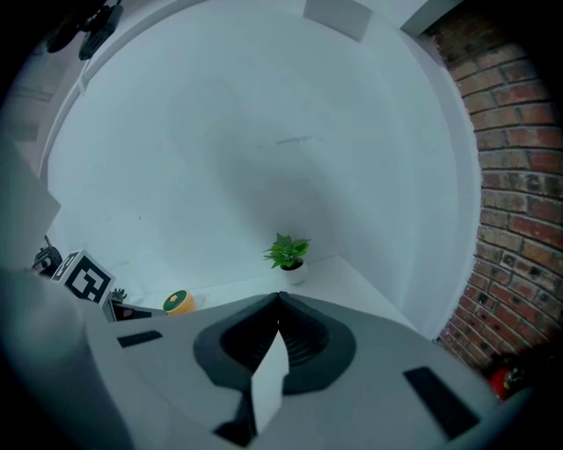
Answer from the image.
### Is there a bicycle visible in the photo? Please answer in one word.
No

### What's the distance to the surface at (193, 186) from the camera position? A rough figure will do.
270 mm or so.

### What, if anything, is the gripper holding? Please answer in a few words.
Nothing apparent.

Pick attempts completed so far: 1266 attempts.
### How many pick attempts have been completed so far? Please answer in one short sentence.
A total of 1266 pick attempts have been completed so far.

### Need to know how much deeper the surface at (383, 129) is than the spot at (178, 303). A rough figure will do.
About 42 mm further away.

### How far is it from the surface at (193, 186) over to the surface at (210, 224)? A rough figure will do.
It's about 99 mm.

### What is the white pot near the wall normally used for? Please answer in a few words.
Holding a plant.

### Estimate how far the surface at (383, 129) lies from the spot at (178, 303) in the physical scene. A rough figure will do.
Straight line: 662 mm.

